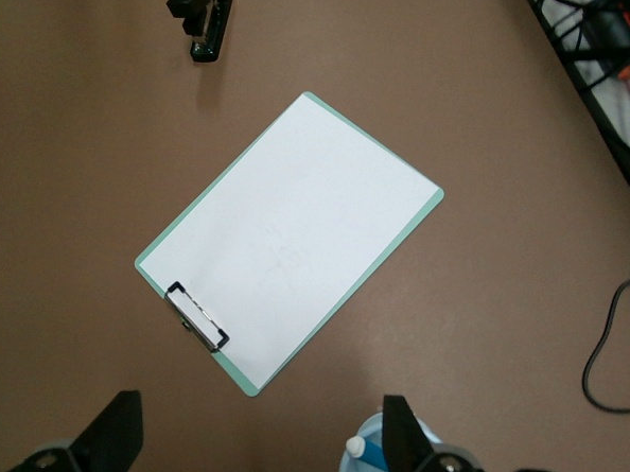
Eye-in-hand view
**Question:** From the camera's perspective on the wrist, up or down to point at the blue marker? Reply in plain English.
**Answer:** Judging by the wrist camera, the tool tip reaches alignment with the blue marker by moving down.

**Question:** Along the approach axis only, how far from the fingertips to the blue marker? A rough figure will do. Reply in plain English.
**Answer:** The remaining forward travel before the fingers are even with the blue marker is 12 centimeters.

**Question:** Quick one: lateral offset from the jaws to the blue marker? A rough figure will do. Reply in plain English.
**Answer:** The left/right displacement of the blue marker relative to the tool tip is 6 centimeters right.

